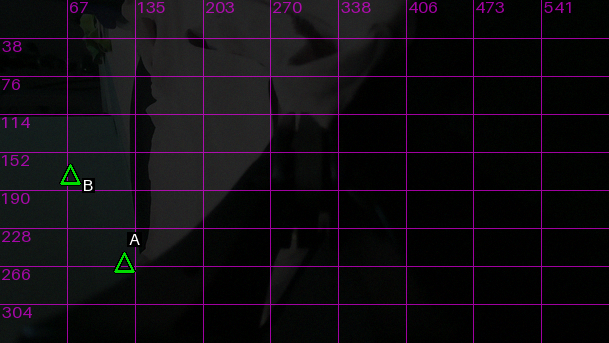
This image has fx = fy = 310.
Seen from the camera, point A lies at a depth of 30.1 inches.
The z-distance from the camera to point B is 33.3 inches.
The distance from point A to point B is 11.6 inches.
